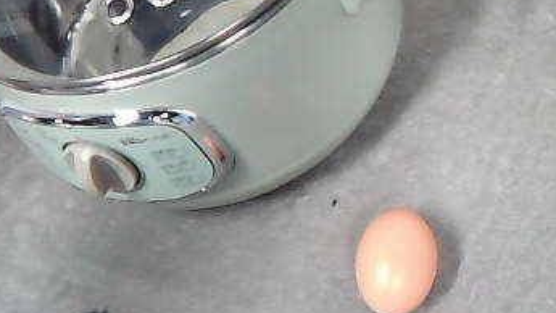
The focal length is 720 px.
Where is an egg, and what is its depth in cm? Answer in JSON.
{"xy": [395, 255], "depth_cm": 37.2}
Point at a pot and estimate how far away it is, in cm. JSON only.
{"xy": [181, 29], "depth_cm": 49.5}
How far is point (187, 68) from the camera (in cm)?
33.4
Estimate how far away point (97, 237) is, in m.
0.463
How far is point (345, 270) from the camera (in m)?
0.415
